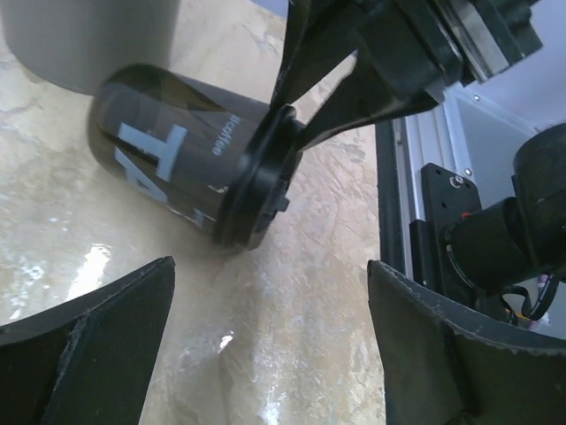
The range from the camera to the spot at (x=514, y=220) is two hundred fifty-two millimetres.
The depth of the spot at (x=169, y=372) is one hundred seventy-seven millimetres.
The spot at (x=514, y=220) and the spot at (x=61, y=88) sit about three hundred twenty-eight millimetres from each other.
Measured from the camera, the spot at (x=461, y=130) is four hundred twenty-one millimetres away.
